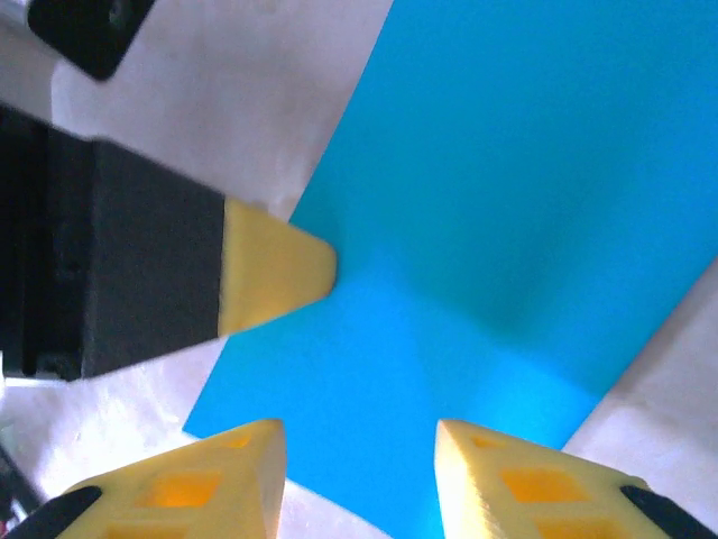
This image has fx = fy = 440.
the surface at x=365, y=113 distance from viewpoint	13.3 cm
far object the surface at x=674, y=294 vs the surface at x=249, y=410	the surface at x=249, y=410
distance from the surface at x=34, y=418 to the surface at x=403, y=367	32.8 cm
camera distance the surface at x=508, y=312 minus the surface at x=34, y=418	-20.9 cm
